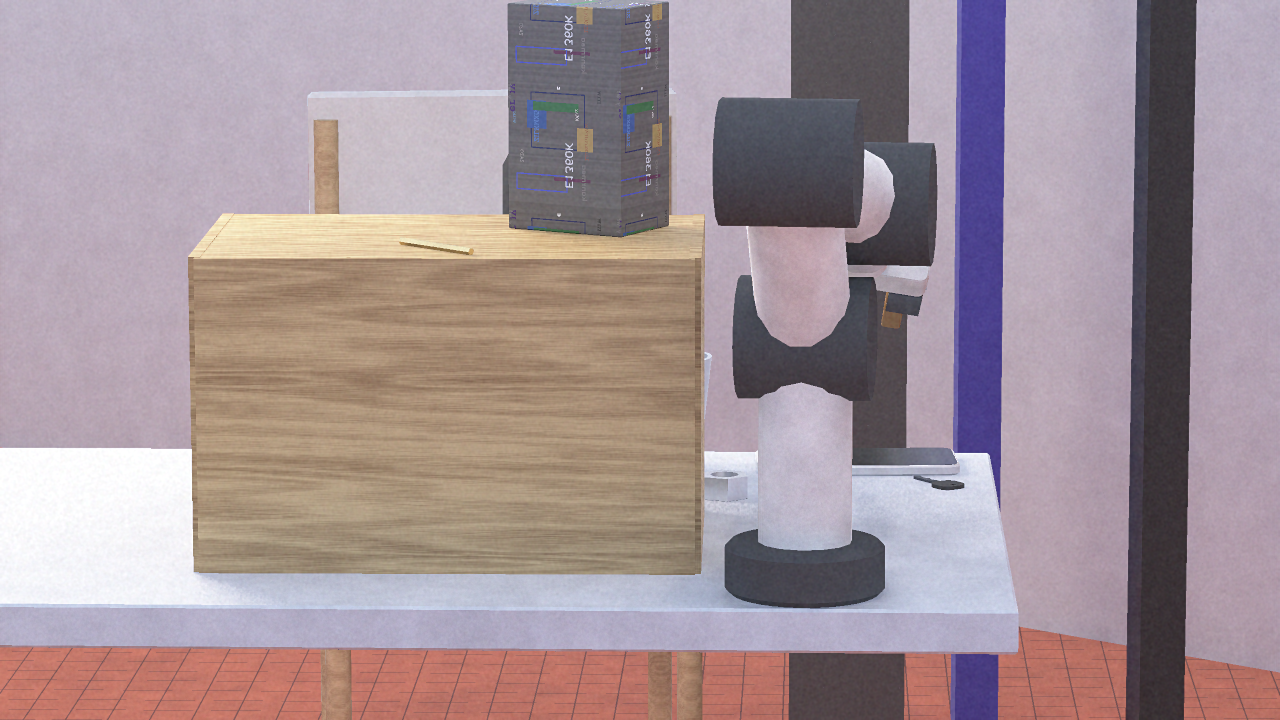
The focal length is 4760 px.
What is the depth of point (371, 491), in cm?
324.8
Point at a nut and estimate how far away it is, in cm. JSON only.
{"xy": [726, 485], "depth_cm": 350.0}
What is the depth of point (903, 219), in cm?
313.8
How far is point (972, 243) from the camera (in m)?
5.72
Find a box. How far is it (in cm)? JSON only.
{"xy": [588, 116], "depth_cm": 331.6}
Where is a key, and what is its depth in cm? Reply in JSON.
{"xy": [941, 484], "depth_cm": 355.0}
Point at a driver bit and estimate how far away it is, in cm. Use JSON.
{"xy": [436, 246], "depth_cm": 325.7}
